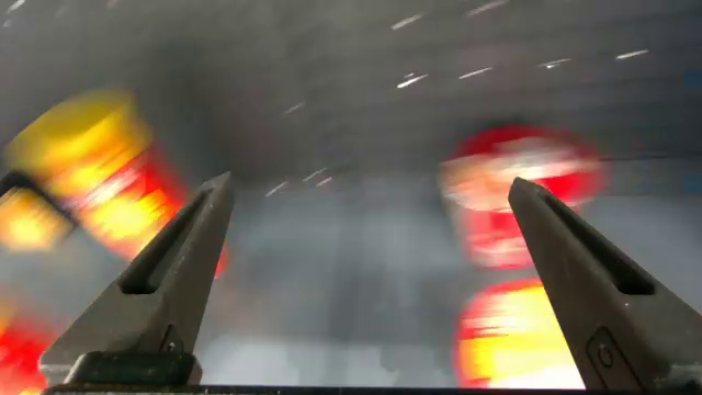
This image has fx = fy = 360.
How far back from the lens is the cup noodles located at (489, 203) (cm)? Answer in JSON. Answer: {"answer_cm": 35.2}
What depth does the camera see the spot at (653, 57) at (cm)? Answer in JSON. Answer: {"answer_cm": 35.1}
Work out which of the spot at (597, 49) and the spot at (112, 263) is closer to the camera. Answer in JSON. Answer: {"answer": "spot at (597, 49)"}
